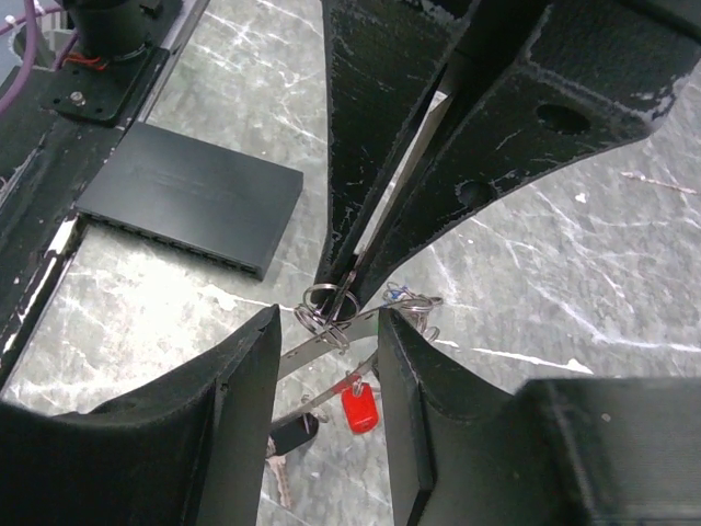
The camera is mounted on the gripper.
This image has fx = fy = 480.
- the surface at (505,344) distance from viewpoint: 15.4 inches.
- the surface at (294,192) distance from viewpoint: 15.9 inches.
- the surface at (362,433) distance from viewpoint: 13.6 inches.
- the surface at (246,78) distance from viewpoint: 19.4 inches.
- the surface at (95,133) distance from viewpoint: 17.2 inches.
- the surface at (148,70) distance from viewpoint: 18.8 inches.
